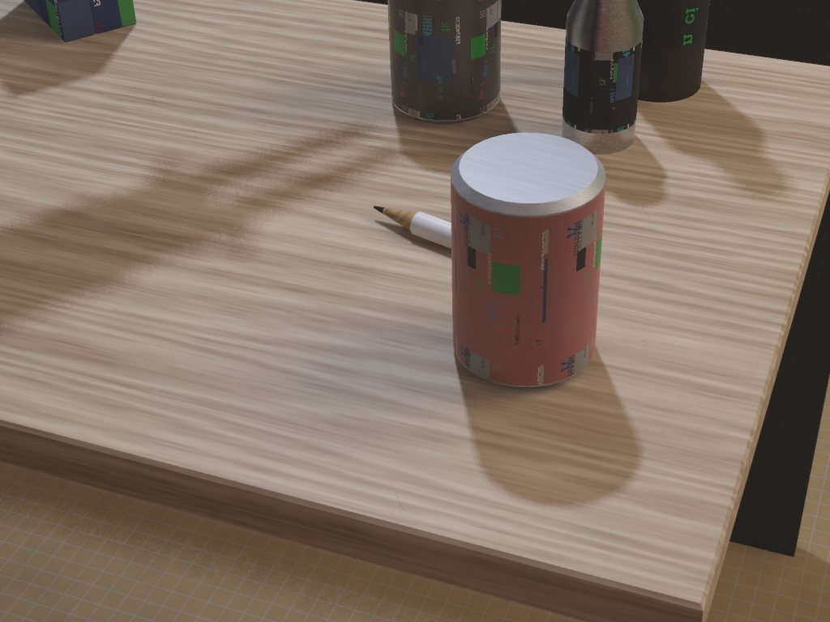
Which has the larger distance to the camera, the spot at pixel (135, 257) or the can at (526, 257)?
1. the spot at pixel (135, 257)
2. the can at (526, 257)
1. the spot at pixel (135, 257)
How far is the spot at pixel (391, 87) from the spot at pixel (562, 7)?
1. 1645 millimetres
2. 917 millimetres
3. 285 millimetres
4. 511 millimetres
4. 511 millimetres
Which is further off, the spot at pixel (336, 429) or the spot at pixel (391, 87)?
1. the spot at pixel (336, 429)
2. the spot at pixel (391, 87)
2. the spot at pixel (391, 87)
